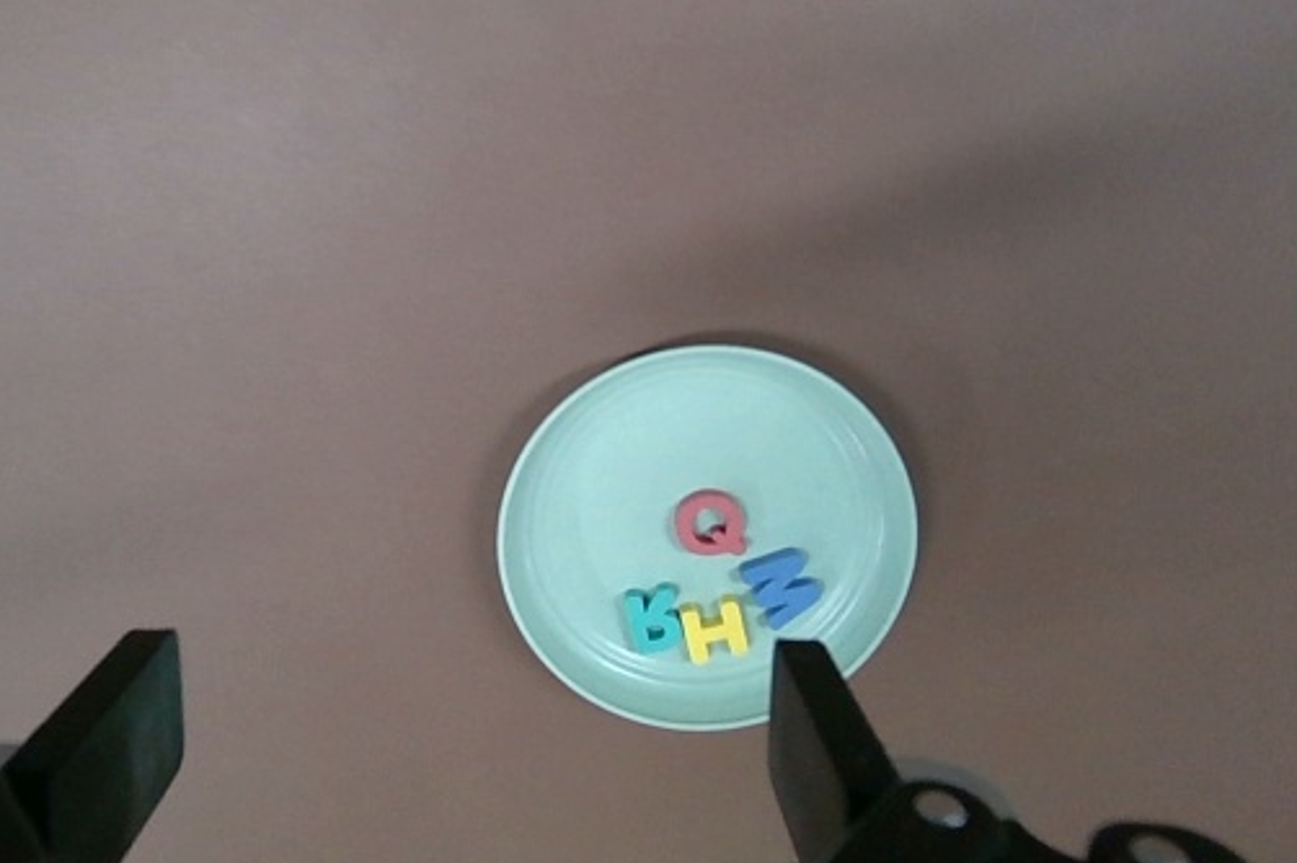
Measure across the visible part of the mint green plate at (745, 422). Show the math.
Actual size: about 20.0 cm
Edge pixels: (521, 631), (887, 438)
Size in the image = sqrt((887 - 521)^2 + (631 - 438)^2) = 414 px
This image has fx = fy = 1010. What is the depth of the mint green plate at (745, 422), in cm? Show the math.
Distance = focal length * actual size / size in the image = 1010 * 20.0 / 414 = 48.8 cm
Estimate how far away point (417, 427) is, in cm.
49.8
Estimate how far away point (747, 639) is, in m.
0.512
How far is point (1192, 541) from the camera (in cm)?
50.1
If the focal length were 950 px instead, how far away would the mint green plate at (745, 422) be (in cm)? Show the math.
Distance = focal length * actual size / size in the image = 950 * 20.0 / 414 = 45.9 cm
